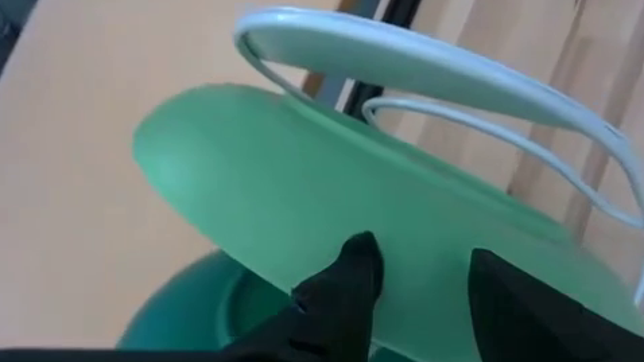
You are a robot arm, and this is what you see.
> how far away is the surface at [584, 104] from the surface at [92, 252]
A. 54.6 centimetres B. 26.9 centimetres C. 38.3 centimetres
A
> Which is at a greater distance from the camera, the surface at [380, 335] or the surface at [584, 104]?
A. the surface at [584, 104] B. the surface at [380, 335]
A
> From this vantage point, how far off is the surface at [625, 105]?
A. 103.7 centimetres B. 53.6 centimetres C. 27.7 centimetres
C
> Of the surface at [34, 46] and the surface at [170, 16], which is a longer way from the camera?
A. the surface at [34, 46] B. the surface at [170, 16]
A
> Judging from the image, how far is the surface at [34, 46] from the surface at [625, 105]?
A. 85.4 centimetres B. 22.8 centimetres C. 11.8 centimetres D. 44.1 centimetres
A
